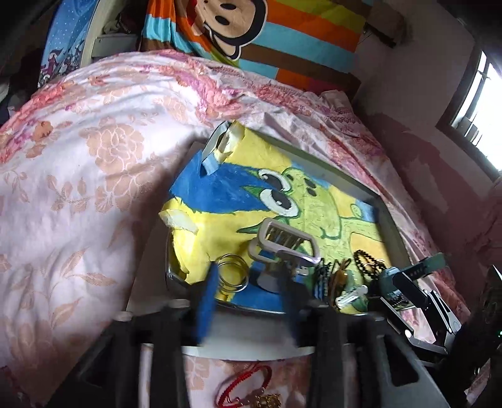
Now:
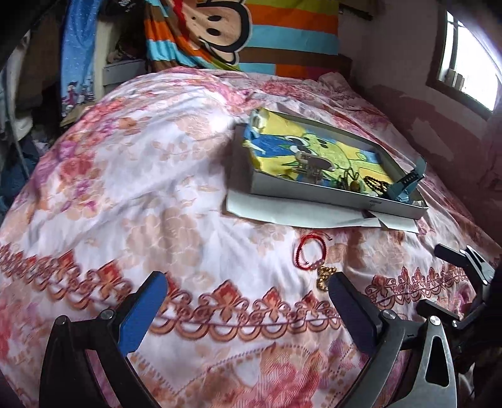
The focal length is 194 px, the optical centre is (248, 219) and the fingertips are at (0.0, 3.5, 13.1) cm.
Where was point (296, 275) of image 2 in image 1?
out of view
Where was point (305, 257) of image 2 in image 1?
[233, 396]
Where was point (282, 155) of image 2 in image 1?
[243, 209]
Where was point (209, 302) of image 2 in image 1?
out of view
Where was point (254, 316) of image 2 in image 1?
out of view
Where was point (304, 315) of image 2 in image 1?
out of view
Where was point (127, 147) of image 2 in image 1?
[20, 181]
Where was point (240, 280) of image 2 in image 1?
out of view
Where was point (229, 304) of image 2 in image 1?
out of view
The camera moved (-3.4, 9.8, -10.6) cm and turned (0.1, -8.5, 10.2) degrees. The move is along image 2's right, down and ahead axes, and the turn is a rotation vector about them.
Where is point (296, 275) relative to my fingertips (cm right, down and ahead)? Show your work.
Match in image 1: out of view, so can't triangulate
Depth: about 19.2 cm
Right of the camera: about 5.0 cm
Down from the camera: about 5.9 cm
From the fingertips = (right, down, depth) - fingertips = (5.0, 5.9, 19.2) - (0.0, 3.5, 13.1) = (5.0, 2.4, 6.1) cm
Between the fingers? no
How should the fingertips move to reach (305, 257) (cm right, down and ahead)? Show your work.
Match in image 1: (233, 396)
Lens distortion: too large to triangulate
Depth: about 21.2 cm
Right of the camera: about 6.5 cm
Down from the camera: about 4.4 cm
From the fingertips = (right, down, depth) - fingertips = (6.5, 4.4, 21.2) - (0.0, 3.5, 13.1) = (6.5, 0.9, 8.1) cm
Between the fingers? no
